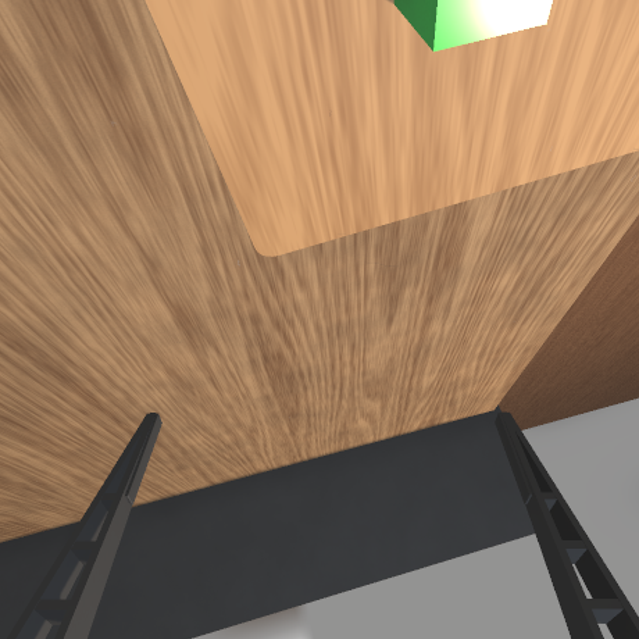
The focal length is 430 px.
[INFO] the point at (x=552, y=342) distance to camera: 2624 mm.
[INFO] the point at (x=329, y=552) or the point at (x=74, y=139) in front: The point at (x=74, y=139).
[INFO] farther object (the point at (x=31, y=13) | the point at (x=170, y=507)): The point at (x=170, y=507).
[INFO] depth to the point at (x=209, y=620): 632 mm.
[INFO] camera range to the point at (x=353, y=147): 242 mm.
